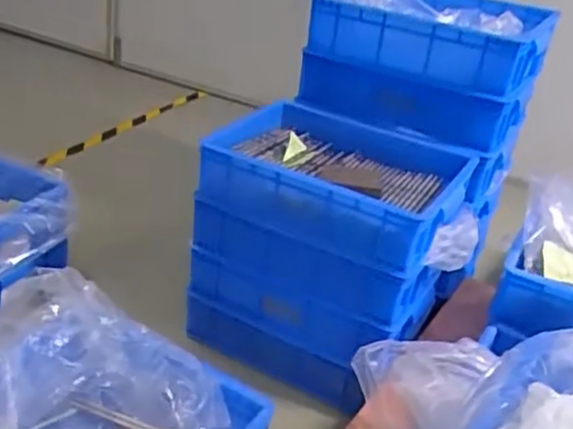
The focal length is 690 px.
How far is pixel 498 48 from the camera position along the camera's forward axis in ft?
3.643

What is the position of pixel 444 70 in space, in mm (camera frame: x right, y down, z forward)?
(264, -242, 1187)

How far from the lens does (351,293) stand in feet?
3.583

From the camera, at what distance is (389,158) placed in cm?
123.6

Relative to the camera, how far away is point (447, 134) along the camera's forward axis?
129.1 centimetres

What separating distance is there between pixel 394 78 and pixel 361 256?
14.98 inches

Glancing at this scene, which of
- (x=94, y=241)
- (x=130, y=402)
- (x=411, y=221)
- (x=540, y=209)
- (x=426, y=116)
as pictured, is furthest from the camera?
(x=94, y=241)

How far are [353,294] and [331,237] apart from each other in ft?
0.315

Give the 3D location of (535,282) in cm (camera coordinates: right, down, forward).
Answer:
(37.3, 10.2, 107.3)

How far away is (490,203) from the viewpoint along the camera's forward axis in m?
1.331

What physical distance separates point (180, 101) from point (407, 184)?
4.986 ft

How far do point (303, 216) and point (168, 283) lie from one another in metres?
0.725

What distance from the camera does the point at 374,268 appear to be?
1.057m

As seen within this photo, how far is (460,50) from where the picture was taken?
3.794ft

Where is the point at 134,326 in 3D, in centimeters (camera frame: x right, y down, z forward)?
(-18.3, 13.5, 82.1)

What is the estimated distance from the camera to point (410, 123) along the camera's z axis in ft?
4.351

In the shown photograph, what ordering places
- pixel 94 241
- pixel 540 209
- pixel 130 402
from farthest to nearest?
pixel 94 241 > pixel 540 209 > pixel 130 402

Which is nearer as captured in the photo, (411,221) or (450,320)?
(411,221)

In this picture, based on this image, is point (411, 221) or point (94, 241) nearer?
point (411, 221)

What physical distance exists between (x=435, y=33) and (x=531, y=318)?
1.570ft

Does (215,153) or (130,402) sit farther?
(215,153)

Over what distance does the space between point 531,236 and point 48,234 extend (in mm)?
873

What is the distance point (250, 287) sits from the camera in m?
1.207
